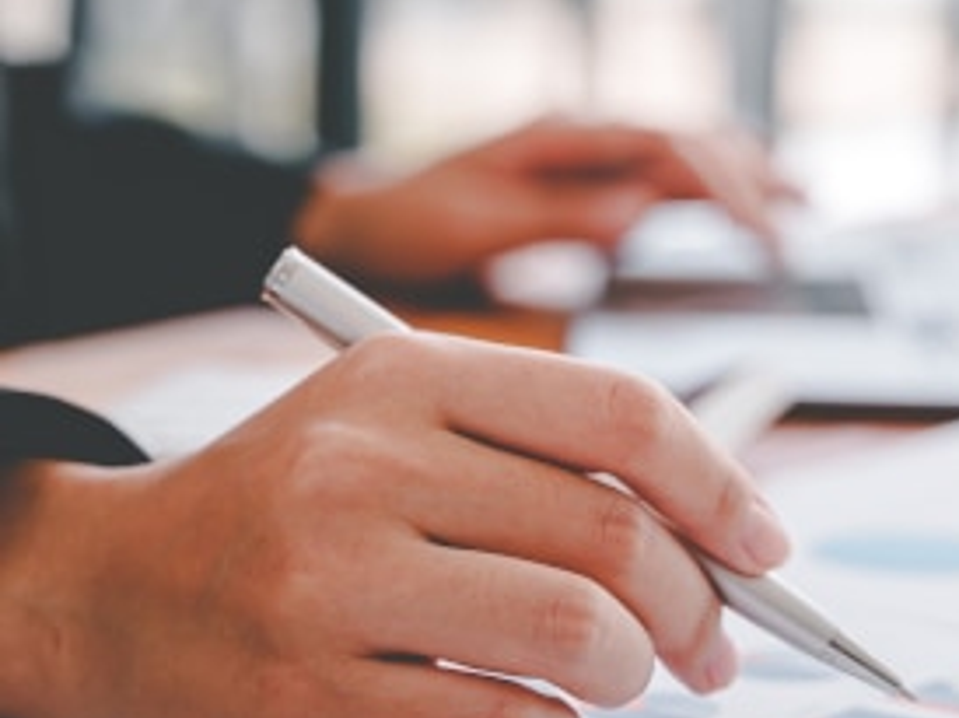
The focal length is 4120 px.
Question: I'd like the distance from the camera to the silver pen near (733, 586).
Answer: 678 mm

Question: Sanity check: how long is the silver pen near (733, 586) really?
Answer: 133 mm

